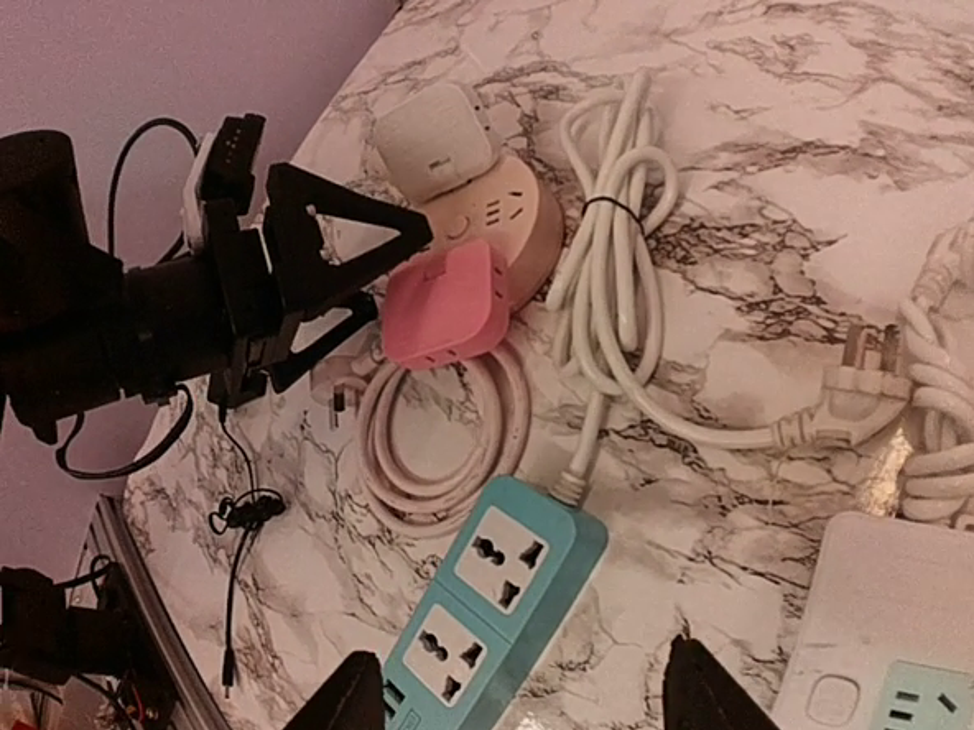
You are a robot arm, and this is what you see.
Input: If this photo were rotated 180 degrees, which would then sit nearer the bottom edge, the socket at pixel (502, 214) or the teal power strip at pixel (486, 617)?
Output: the socket
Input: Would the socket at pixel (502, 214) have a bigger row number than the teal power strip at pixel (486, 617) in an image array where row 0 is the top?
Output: no
